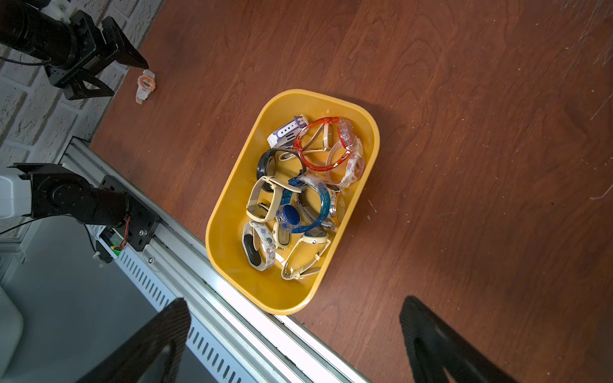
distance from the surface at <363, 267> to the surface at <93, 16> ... 30.9 inches.
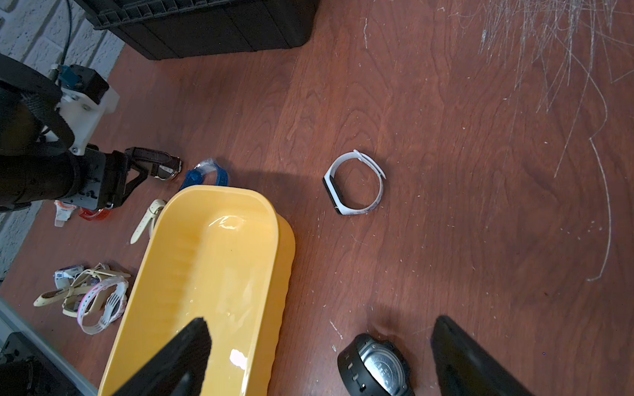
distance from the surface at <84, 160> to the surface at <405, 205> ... 14.7 inches.
